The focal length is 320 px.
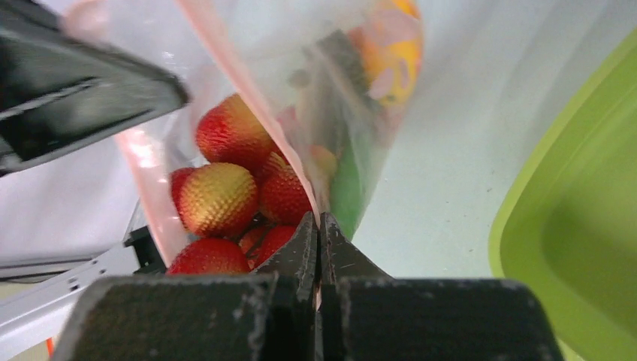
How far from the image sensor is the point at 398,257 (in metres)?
0.359

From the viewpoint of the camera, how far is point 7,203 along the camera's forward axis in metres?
0.537

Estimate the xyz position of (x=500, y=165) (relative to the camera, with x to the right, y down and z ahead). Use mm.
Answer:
(173, -15, 310)

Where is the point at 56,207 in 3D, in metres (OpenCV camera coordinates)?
(-0.490, 0.048, 0.592)

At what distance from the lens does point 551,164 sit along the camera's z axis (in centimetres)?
24.3

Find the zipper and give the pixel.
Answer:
[249,98]

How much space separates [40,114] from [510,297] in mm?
191

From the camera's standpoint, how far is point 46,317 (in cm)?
33.4

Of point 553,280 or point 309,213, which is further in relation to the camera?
point 553,280

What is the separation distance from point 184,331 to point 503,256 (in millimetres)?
259

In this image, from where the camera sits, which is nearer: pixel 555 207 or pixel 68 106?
pixel 68 106

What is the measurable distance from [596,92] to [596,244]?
0.414 ft

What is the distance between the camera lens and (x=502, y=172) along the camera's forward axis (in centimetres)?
30.9

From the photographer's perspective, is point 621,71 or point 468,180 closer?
point 621,71

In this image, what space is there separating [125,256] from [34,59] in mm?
302

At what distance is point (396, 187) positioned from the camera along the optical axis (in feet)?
1.209

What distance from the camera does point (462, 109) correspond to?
1.102ft

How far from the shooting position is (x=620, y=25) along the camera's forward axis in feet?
0.886
